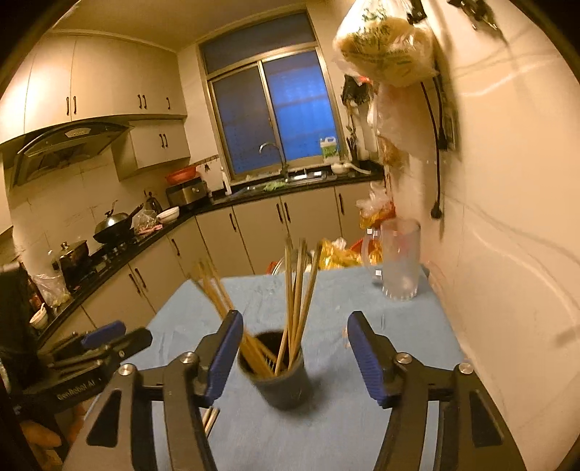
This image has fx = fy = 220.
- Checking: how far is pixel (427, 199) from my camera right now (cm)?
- The range from the camera to pixel (427, 199) is 63 centimetres.
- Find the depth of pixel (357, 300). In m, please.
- Pixel (357, 300) is at a depth of 0.44 metres.
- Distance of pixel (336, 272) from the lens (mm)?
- The range from the camera to pixel (336, 272) is 552 millimetres.
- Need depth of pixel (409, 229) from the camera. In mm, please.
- The distance between the lens and pixel (409, 229) is 377 millimetres.
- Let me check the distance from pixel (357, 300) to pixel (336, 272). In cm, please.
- A string stretched from pixel (357, 300) to pixel (336, 272) would measure 12 centimetres.
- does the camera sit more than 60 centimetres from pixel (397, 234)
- No.
